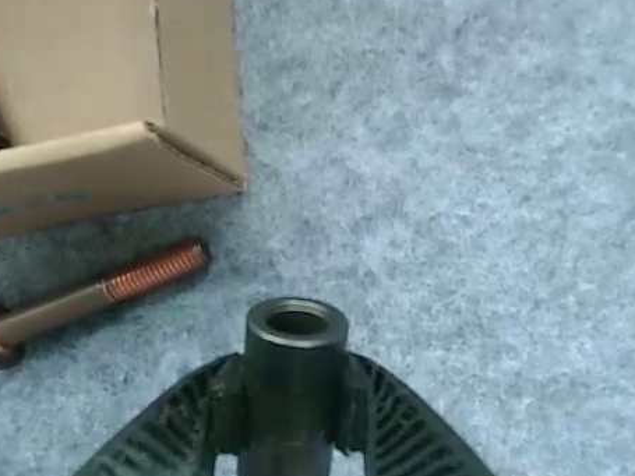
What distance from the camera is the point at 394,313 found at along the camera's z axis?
0.162 meters

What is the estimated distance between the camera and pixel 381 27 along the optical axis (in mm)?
174

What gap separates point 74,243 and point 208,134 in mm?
65

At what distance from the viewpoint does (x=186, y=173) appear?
0.507ft

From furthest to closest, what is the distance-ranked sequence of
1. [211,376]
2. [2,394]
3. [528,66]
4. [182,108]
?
[2,394] > [528,66] > [182,108] > [211,376]

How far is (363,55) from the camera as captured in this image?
0.174m

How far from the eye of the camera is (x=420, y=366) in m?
0.159

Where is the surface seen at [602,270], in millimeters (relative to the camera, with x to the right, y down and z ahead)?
(69, 8, 151)

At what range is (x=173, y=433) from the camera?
97 millimetres

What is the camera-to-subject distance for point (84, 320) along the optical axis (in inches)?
7.31

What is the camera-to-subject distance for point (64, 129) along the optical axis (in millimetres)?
194

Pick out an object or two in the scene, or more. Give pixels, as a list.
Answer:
- sleeve (295, 337)

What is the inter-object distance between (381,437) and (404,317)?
6.4 cm

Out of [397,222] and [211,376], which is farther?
[397,222]

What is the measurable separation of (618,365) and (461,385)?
0.121ft

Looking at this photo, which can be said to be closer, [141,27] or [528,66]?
[528,66]

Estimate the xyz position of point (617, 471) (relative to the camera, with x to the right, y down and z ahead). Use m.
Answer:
(0.070, 0.054, 0.144)
